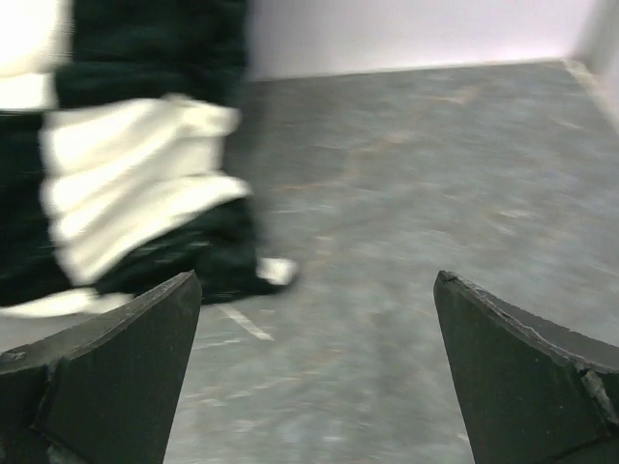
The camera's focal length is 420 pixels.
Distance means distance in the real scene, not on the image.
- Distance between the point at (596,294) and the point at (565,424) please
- ~0.298 m
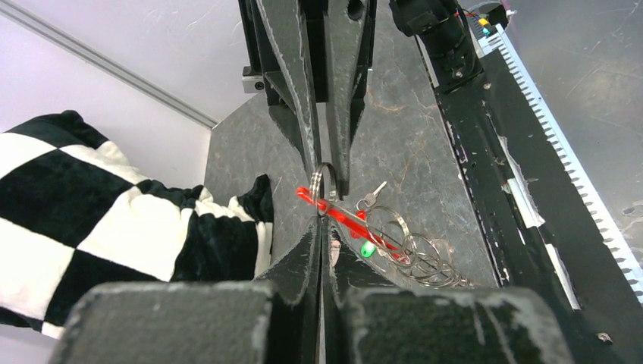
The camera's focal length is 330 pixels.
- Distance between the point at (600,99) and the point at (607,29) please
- ~0.103 m
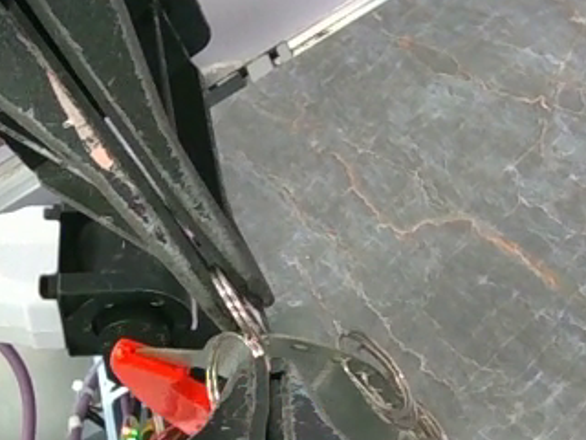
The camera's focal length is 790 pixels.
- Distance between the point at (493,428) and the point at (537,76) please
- ~0.238 m
